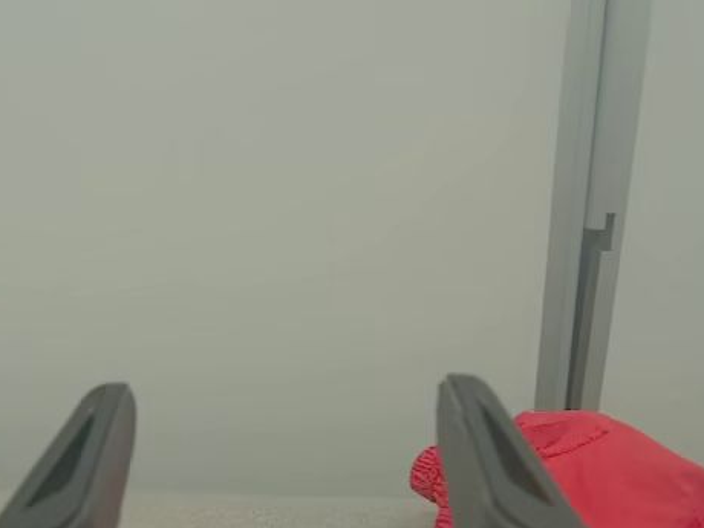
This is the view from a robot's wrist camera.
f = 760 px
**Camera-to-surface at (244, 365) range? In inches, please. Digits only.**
29.7

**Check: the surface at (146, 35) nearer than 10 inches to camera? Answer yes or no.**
No

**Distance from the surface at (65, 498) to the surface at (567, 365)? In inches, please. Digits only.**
28.7

